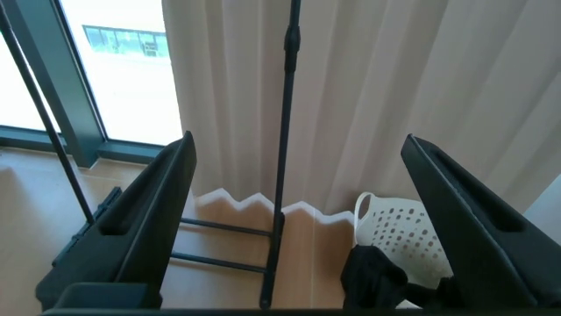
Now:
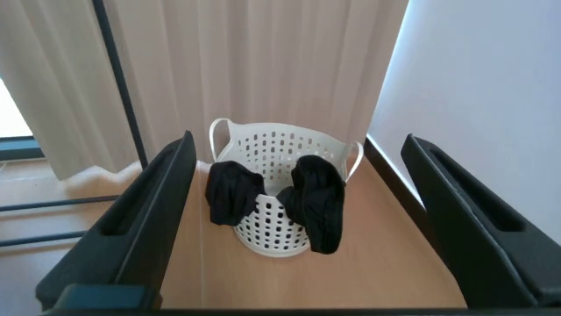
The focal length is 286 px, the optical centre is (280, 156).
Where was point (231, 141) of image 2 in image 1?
[368, 212]
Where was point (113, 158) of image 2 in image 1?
[241, 188]
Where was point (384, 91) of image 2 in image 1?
[547, 187]
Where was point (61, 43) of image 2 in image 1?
[237, 89]
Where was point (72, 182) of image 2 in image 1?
[202, 200]
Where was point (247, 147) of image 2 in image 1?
[379, 219]
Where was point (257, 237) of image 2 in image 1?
out of view
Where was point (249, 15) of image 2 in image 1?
[418, 89]
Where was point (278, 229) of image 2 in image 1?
out of view
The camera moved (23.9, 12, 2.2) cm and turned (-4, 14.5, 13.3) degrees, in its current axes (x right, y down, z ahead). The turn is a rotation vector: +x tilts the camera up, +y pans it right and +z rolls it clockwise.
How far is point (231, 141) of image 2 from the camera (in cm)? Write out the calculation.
In image 1: (368, 212)
Lens distortion: small
Corrected for the turn = (368, 212) rotated by (4, -14.5, -13.3) degrees = (301, 177)
Shift in x = 301 − 231 = 70 px
Pixels from centre = 301 − 280 = 21 px
Depth = (focal length × move right − pixels from centre × move ahead) / shift = (286 × 23.9 − 21 × 2.2) / 70 = (6835.4 − 46.2) / 70 = 6789.2 / 70 = 97.0 cm
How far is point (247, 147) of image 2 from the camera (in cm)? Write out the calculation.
In image 1: (379, 219)
Lens distortion: small
Corrected for the turn = (379, 219) rotated by (4, -14.5, -13.3) degrees = (312, 181)
Shift in x = 312 − 247 = 65 px
Pixels from centre = 312 − 280 = 32 px
Depth = (focal length × move right − pixels from centre × move ahead) / shift = (286 × 23.9 − 32 × 2.2) / 65 = (6835.4 − 70.4) / 65 = 6765 / 65 = 104.1 cm
